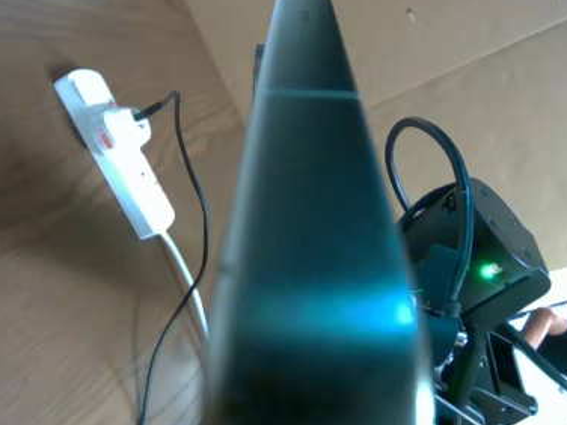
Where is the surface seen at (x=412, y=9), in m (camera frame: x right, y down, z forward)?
(0.212, -0.333, 0.803)

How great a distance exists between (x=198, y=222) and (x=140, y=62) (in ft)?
0.81

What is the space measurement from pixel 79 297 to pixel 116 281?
0.183ft

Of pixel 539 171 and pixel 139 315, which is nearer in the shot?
pixel 139 315

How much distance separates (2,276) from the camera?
41.5 cm

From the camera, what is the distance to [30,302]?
430 millimetres

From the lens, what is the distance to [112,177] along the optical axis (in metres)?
0.56

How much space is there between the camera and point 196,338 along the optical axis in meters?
0.62

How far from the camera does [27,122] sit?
0.49 metres

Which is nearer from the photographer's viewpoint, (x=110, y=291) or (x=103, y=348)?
(x=103, y=348)

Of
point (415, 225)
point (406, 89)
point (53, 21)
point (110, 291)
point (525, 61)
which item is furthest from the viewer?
point (406, 89)

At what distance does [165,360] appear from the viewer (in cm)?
55.4

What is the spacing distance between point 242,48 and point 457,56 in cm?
38.5

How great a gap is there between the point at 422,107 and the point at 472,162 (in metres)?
0.13

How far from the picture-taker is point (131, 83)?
677mm

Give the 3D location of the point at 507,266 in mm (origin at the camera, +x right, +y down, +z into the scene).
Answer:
(108, 26, 235)

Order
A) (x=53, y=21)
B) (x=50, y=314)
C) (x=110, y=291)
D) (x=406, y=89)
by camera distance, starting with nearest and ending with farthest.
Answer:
(x=50, y=314)
(x=110, y=291)
(x=53, y=21)
(x=406, y=89)

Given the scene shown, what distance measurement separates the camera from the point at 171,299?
23.56 inches

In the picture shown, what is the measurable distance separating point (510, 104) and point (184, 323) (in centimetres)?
62.1

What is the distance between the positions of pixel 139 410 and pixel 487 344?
358mm

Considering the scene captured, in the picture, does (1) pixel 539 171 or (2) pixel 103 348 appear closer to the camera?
(2) pixel 103 348

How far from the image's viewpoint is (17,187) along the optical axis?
45.6 cm

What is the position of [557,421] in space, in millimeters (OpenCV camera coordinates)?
(172, 131, 302)
